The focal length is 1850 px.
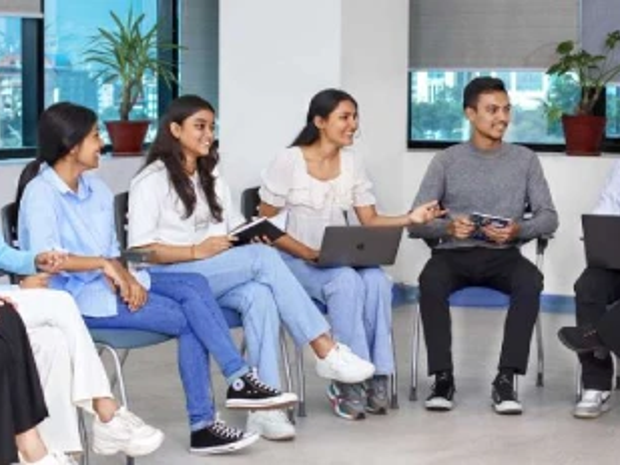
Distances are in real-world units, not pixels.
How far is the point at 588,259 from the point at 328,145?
1029mm

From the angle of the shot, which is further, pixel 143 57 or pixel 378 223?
pixel 143 57

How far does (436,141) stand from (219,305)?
3.76m

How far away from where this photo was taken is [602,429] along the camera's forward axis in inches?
246

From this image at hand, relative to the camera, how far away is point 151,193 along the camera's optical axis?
6.11 meters

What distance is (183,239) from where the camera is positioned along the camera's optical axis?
6167mm

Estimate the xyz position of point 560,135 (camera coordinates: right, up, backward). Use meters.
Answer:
(1.30, 0.51, -9.53)

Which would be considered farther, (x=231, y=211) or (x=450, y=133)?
(x=450, y=133)

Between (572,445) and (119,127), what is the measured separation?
3.77 metres

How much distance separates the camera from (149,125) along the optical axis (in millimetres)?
9375

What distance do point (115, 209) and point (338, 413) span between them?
1058mm

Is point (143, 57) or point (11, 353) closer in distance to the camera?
point (11, 353)

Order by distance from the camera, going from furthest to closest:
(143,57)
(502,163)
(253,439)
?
(143,57) → (502,163) → (253,439)

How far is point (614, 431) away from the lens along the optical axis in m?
6.22

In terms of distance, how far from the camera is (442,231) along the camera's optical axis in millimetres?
6746

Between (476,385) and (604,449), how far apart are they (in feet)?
4.05

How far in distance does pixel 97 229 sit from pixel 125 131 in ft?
11.1

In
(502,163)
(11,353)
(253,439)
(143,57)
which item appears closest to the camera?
(11,353)

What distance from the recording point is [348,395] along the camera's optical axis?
253 inches

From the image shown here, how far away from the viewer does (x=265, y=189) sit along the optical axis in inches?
265

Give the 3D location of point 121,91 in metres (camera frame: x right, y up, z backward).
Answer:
(-0.96, 0.72, -9.44)

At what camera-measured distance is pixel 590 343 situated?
20.8 feet

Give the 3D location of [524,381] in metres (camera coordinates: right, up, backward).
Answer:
(0.84, -0.58, -7.19)
